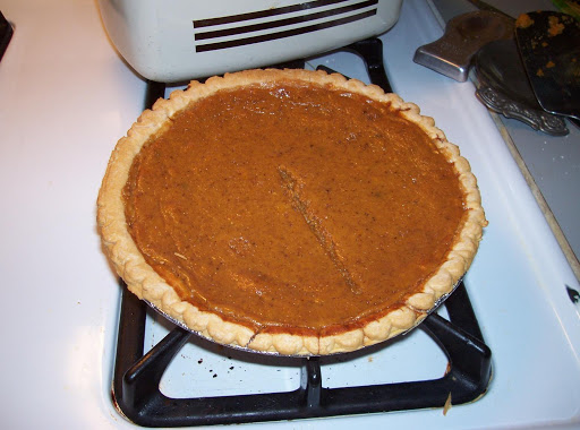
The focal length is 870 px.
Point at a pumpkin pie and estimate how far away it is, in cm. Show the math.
Location: (288, 213)
Edge pixels: (101, 196), (485, 223)
Span in pixels = √((485 − 101)² + (223 − 196)²) = 385 px
True span ≈ 25.1 cm
Distance from the camera = focal length × true span ÷ span in pixels = 870 × 25.1 ÷ 385 = 56.7 cm
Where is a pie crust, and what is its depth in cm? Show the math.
Location: (278, 337)
Edge pixels: (97, 208), (475, 252)
Span in pixels = √((475 − 97)² + (252 − 208)²) = 381 px
True span ≈ 23.4 cm
Distance from the camera = focal length × true span ÷ span in pixels = 870 × 23.4 ÷ 381 = 53.4 cm
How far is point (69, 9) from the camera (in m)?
0.79
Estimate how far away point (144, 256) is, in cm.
54.2
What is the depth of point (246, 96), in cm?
62.8
